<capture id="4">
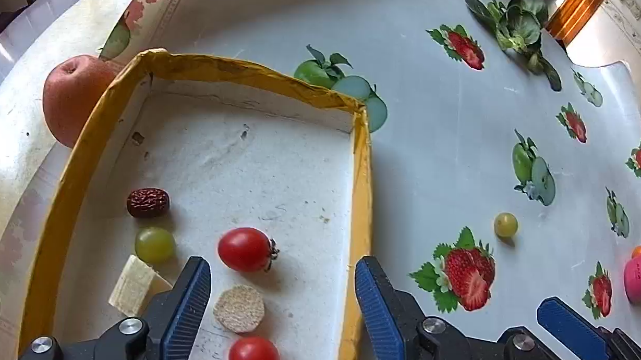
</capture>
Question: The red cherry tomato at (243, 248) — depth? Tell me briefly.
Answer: Estimated at 0.188 m.

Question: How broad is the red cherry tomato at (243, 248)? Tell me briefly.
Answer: Just about 0.035 m.

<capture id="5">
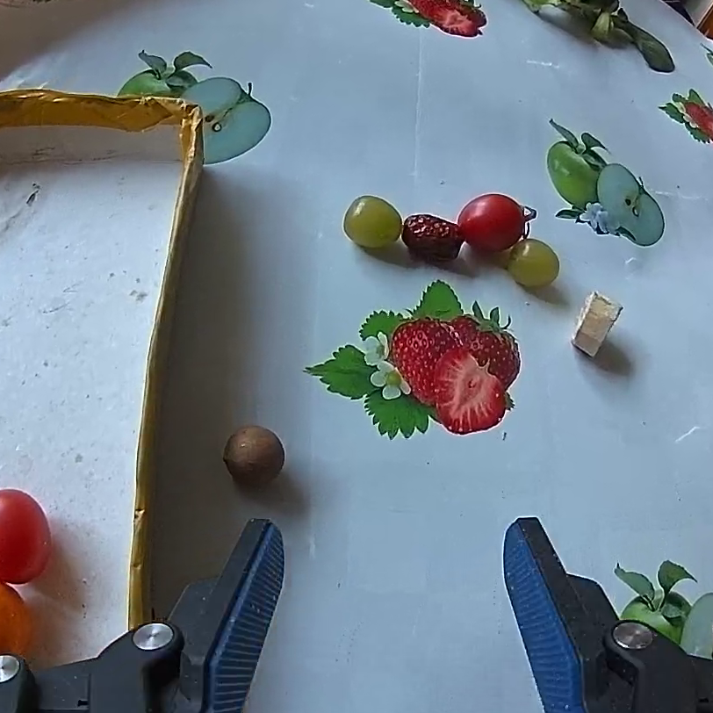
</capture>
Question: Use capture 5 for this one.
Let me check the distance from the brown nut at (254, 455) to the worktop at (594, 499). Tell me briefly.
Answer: I'd say 0.144 m.

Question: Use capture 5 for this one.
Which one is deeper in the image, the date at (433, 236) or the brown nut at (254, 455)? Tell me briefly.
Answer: Farther: the date

